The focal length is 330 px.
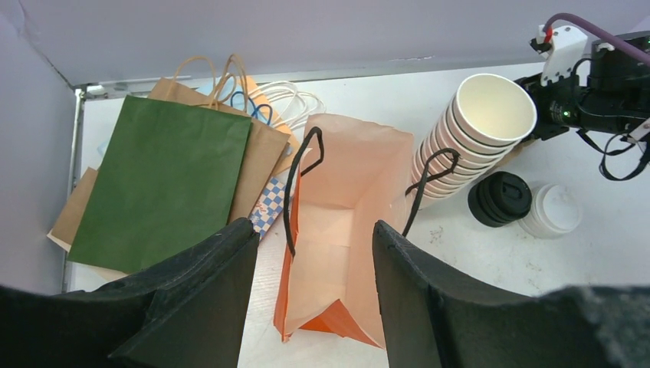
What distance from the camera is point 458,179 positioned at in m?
0.426

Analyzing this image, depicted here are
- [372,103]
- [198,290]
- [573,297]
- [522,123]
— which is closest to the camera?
[573,297]

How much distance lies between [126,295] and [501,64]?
2.893ft

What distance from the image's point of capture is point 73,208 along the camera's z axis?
1.657 feet

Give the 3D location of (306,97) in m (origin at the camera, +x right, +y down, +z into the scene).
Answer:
(-0.032, -0.180, 0.660)

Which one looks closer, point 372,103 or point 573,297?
point 573,297

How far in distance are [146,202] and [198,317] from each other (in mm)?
471

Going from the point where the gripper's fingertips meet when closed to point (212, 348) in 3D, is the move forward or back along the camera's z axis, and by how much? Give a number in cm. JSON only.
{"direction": "back", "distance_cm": 5.5}

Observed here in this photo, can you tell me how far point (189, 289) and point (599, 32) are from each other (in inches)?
20.15

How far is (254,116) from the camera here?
59.8 centimetres

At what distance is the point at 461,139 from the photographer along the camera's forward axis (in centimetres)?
36.2

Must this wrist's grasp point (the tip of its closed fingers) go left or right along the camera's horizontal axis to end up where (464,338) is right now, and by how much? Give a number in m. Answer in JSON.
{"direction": "right", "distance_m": 0.027}

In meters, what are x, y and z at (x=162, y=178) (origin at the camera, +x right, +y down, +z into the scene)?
(-0.244, -0.015, 0.503)

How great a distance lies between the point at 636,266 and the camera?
606mm

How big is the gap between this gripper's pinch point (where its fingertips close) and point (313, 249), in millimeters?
415

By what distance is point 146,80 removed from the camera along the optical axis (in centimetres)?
62.8

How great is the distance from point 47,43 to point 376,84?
1.888 feet

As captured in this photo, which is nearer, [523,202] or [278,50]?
[523,202]

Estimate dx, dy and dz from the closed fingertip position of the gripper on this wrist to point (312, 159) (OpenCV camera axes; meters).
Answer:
(-0.008, -0.051, 0.251)

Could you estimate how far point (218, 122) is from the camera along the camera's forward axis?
52.6cm

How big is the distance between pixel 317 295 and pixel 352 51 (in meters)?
0.468

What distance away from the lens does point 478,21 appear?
643mm

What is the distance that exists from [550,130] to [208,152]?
525mm

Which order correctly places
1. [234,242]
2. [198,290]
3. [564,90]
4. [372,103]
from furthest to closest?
[372,103]
[564,90]
[234,242]
[198,290]

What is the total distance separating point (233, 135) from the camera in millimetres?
524

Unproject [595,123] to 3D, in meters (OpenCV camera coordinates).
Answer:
(0.345, -0.083, 0.416)
